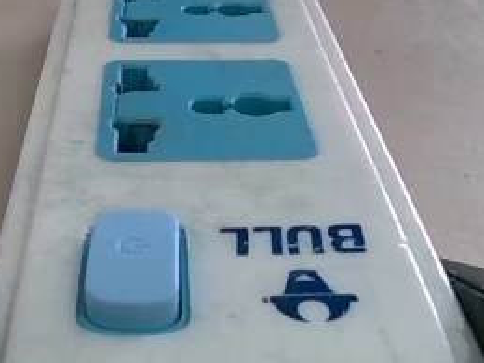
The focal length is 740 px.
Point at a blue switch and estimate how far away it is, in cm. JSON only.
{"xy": [133, 267], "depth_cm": 8.5}
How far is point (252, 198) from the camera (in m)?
0.101
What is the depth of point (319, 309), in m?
0.083
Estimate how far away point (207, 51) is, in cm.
13.8
